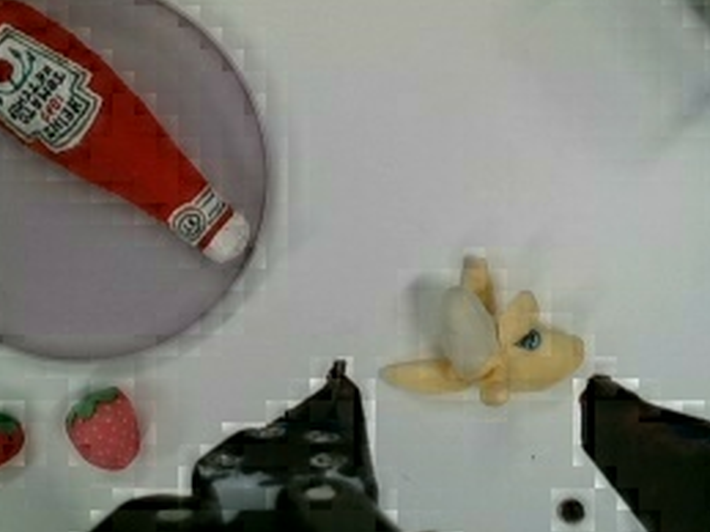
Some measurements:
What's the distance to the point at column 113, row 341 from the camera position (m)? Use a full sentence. The camera sees the point at column 113, row 341 at a depth of 0.560m.
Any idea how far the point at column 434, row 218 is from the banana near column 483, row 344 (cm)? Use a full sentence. A straight line from the point at column 434, row 218 to the banana near column 483, row 344 would be 9.0cm long.
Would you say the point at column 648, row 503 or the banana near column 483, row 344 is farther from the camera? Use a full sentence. Between the point at column 648, row 503 and the banana near column 483, row 344, the object deeper in the scene is the banana near column 483, row 344.
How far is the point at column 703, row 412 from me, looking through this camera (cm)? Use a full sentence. Looking through the camera, the point at column 703, row 412 is about 58.4cm away.
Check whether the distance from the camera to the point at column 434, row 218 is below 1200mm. Yes.
